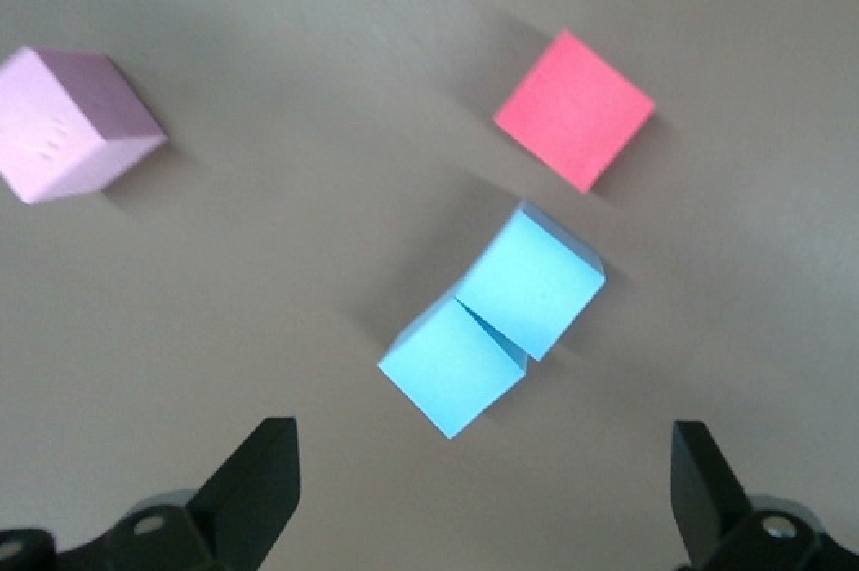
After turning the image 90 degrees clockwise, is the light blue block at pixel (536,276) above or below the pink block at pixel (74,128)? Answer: Below
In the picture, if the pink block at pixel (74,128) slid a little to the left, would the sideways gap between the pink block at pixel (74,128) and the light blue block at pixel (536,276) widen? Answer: Yes
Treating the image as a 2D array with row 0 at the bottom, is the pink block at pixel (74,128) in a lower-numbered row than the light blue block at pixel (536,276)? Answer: No
